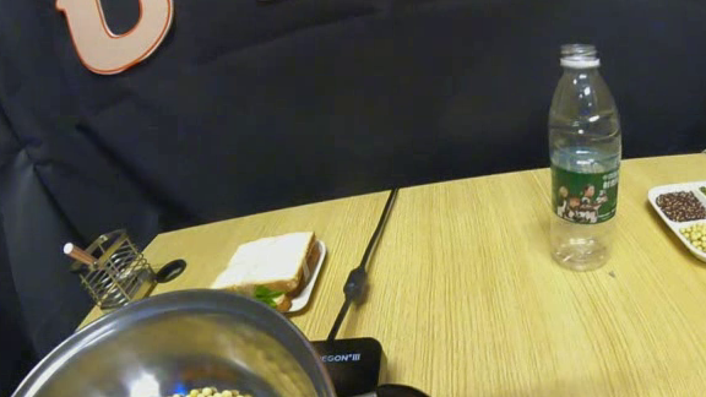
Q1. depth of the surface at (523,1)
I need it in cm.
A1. 44.5 cm

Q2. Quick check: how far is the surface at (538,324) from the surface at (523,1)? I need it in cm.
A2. 47.1 cm

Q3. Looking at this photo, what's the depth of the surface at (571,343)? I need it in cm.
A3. 23.8 cm

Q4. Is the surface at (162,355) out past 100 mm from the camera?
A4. yes

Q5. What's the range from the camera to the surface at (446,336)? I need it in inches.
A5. 11.4 in

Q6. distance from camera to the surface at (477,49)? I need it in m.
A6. 0.494 m

